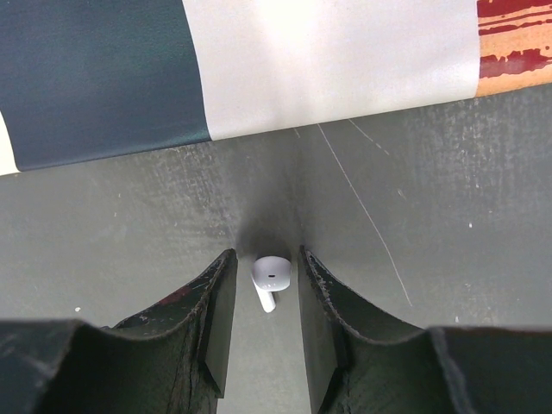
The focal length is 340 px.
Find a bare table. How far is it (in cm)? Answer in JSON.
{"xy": [457, 285], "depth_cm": 14.6}
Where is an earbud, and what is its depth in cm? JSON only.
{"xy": [270, 276], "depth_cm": 14.5}
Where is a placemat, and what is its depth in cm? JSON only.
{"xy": [328, 69], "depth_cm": 11.5}
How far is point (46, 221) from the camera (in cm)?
16.4
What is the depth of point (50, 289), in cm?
18.3
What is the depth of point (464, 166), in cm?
12.5
